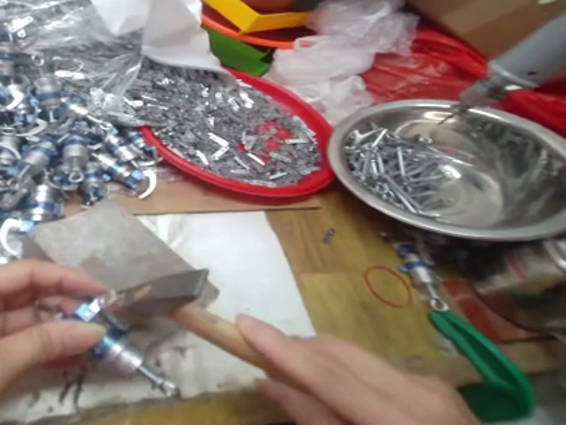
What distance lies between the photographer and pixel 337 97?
0.52m

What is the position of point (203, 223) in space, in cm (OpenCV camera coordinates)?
(-6.6, 1.3, 37.1)

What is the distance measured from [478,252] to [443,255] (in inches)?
1.45

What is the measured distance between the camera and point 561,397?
0.78 metres

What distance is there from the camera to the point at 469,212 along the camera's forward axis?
0.51m

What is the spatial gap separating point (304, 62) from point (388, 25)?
108 mm

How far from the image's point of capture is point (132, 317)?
235 millimetres

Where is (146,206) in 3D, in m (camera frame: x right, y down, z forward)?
(-0.110, -0.004, 0.348)

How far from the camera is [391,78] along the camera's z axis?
537mm

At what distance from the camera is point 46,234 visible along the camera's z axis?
9.56 inches

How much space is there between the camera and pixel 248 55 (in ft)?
1.67

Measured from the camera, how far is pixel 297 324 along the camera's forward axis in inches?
14.05

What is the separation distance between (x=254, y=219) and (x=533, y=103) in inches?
15.11

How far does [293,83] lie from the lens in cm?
51.7

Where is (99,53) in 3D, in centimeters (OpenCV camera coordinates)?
(-15.9, -18.5, 33.0)
